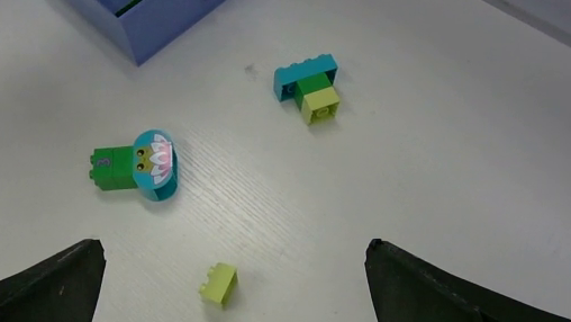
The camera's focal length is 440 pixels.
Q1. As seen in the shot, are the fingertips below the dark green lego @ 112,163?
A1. yes

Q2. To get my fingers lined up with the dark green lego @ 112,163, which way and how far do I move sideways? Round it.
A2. left by 4 inches

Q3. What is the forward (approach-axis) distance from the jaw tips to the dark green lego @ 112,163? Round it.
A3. 8 inches

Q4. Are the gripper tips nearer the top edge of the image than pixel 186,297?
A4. yes

